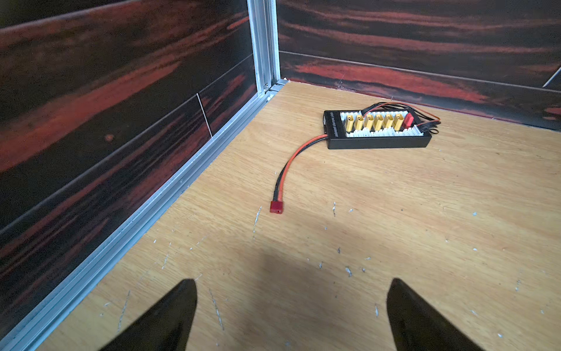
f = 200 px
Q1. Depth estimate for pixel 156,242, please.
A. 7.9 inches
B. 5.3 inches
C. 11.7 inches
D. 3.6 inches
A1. A. 7.9 inches

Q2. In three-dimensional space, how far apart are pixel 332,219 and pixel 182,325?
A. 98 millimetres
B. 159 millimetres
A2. B. 159 millimetres

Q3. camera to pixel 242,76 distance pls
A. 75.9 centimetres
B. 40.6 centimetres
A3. B. 40.6 centimetres

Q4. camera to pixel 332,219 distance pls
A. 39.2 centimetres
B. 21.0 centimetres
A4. B. 21.0 centimetres

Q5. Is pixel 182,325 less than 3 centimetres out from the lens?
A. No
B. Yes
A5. A. No

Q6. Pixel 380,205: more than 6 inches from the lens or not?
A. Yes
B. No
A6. A. Yes

